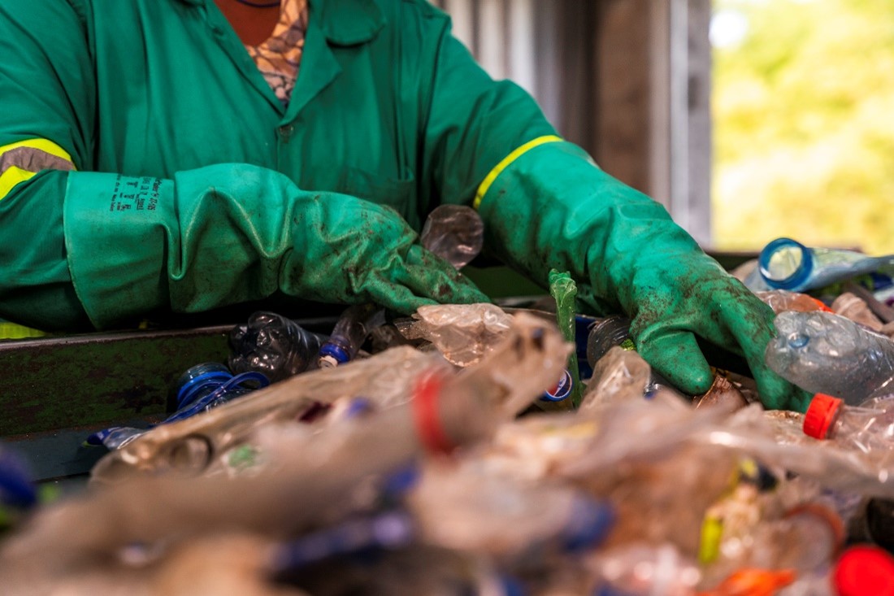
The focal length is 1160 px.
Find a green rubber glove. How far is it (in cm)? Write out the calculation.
Pixel: (239, 246)
Edges: (67, 232), (485, 296)
Span in pixels = sqrt((485 - 67)^2 + (296 - 232)^2) = 423 px
Physical span: about 35.1 cm
Distance from the camera = focal length * physical span / span in pixels = 1160 * 35.1 / 423 = 96.3 cm
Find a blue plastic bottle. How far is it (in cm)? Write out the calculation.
Pixel: (189, 398)
Edges: (88, 443), (259, 373)
Span in pixels = sqrt((259 - 88)^2 + (443 - 373)^2) = 185 px
Physical span: about 13.8 cm
Distance from the camera = focal length * physical span / span in pixels = 1160 * 13.8 / 185 = 86.5 cm
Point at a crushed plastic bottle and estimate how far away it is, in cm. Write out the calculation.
Pixel: (321, 389)
Edges: (92, 471), (568, 349)
Span in pixels = sqrt((568 - 92)^2 + (471 - 349)^2) = 491 px
Physical span: about 29.8 cm
Distance from the camera = focal length * physical span / span in pixels = 1160 * 29.8 / 491 = 70.4 cm
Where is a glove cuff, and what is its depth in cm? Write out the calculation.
Pixel: (118, 243)
Edges: (115, 174), (119, 320)
Span in pixels = sqrt((119 - 115)^2 + (320 - 174)^2) = 146 px
Physical span: about 11.9 cm
Distance from the camera = focal length * physical span / span in pixels = 1160 * 11.9 / 146 = 94.5 cm
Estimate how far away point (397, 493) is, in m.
0.56
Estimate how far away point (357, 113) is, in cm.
123.4
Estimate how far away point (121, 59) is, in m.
1.12
